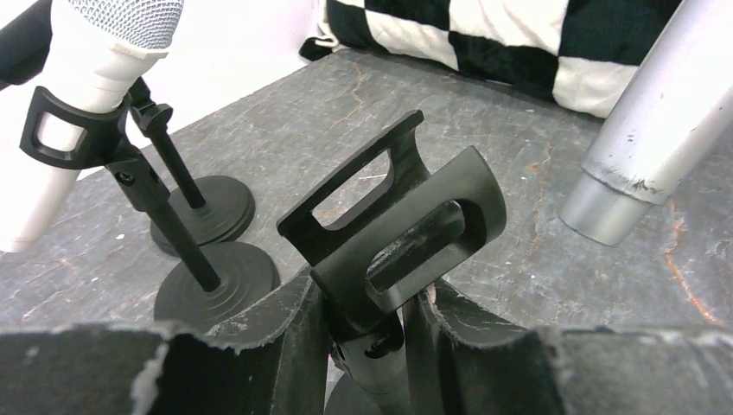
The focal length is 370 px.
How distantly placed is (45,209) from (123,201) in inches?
9.24

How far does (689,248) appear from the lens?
1.125 ft

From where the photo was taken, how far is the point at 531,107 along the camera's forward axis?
520 mm

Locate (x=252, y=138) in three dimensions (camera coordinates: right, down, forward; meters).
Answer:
(-0.167, -0.097, 0.521)

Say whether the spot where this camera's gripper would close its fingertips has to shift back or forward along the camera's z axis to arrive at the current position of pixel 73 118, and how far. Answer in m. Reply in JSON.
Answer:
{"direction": "forward", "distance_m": 0.040}

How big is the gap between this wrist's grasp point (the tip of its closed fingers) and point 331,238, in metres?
0.043

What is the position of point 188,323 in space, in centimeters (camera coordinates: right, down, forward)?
(-15.5, 9.7, 31.2)

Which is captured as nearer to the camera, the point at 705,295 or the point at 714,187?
the point at 705,295

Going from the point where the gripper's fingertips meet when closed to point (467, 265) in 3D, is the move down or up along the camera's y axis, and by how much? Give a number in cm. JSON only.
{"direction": "down", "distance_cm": 3.5}

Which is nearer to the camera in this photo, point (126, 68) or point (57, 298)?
point (126, 68)

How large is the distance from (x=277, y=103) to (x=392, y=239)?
0.533 meters

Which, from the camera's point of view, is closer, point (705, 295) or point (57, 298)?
point (705, 295)

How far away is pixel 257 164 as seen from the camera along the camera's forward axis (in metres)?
0.479

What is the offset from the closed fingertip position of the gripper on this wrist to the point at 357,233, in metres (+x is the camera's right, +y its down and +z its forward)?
(-0.002, -0.011, -0.043)

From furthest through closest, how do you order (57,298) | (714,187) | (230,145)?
(230,145) > (714,187) > (57,298)

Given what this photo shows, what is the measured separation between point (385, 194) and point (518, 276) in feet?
0.885

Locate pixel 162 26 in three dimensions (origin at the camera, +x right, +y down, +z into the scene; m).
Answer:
(-0.097, -0.084, 0.171)

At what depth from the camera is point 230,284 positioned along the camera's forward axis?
0.331m

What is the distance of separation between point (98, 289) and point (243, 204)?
0.525 feet

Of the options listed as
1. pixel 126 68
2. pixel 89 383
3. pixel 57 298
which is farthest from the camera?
pixel 57 298

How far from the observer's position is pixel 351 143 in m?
0.495

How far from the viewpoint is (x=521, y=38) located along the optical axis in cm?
45.5

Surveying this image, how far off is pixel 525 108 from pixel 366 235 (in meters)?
0.492

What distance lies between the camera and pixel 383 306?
0.106 meters

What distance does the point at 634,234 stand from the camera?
358mm

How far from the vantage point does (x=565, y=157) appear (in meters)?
0.443

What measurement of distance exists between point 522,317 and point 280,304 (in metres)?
0.274
